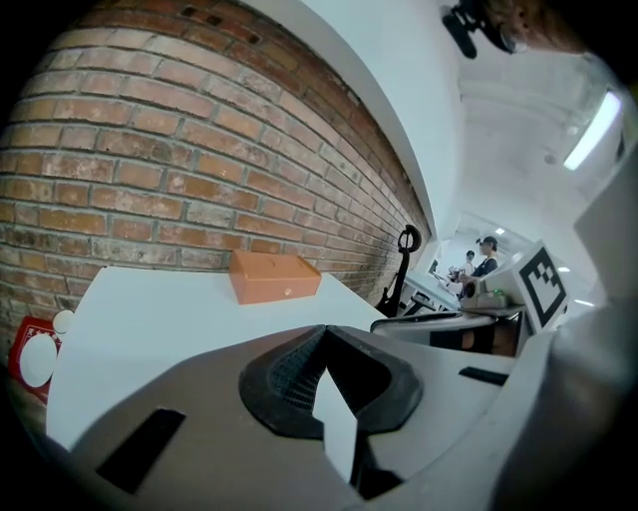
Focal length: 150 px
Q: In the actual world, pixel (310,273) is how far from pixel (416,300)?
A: 1097 millimeters
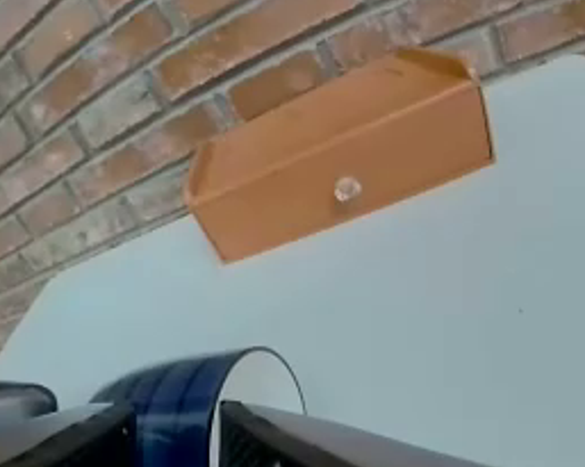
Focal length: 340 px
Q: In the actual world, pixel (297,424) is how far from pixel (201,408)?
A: 41 millimeters
